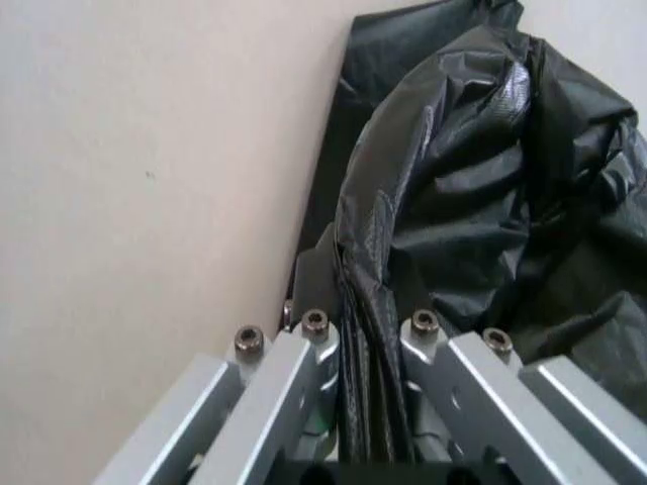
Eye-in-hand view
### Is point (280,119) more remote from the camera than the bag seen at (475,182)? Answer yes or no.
yes

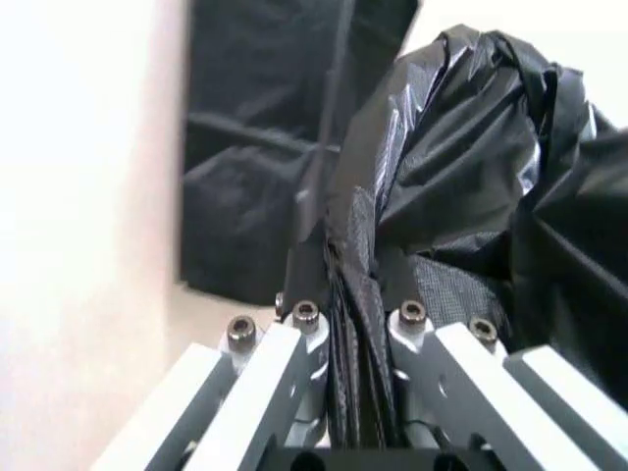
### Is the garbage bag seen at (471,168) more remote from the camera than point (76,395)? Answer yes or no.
no

